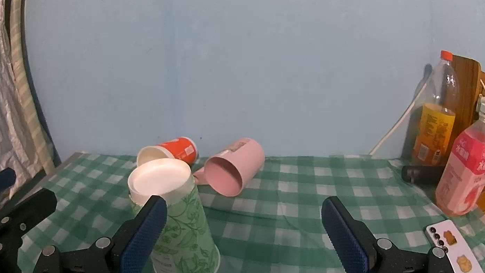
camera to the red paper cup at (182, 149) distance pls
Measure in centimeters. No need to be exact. 38
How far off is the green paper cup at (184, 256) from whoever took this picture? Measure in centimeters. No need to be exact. 18
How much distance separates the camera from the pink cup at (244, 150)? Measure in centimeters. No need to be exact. 36
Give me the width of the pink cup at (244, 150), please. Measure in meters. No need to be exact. 0.07
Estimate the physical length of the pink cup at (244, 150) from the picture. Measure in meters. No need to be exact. 0.11
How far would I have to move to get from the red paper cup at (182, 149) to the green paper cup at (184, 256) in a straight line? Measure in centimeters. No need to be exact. 23
